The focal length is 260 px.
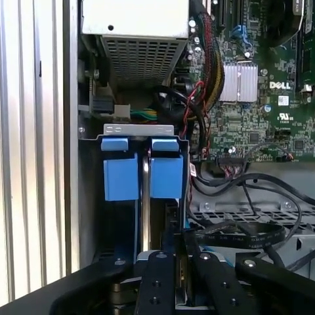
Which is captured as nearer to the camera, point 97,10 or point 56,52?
point 97,10

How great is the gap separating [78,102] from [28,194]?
0.205 meters

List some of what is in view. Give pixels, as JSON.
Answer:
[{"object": "disk", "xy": [126, 223]}]

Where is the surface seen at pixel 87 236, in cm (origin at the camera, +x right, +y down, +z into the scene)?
(-5.2, 5.8, 19.1)

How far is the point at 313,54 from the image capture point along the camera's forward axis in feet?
0.952

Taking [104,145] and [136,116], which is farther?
[136,116]

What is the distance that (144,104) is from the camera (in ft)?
0.961

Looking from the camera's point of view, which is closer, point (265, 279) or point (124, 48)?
point (265, 279)

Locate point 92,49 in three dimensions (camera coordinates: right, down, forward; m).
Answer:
(-0.043, -0.071, 0.170)

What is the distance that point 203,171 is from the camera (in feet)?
1.033

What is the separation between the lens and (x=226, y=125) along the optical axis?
1.008 ft

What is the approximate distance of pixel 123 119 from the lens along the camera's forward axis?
0.213 m

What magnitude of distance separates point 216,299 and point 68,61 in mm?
136

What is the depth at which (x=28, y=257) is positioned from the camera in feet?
1.017

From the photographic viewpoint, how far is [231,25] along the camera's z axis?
0.990 feet

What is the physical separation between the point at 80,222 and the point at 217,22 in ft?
0.873

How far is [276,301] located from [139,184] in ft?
0.331

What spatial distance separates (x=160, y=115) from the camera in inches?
9.71
